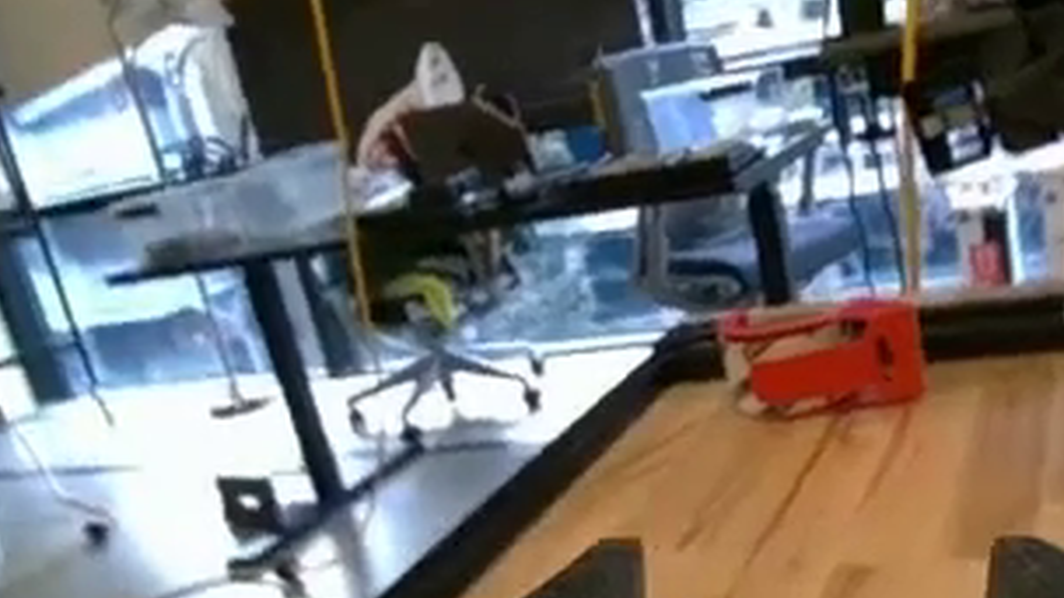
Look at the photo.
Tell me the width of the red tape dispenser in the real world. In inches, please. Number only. 2.4
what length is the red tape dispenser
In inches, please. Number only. 4.8
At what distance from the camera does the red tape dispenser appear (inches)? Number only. 27.4
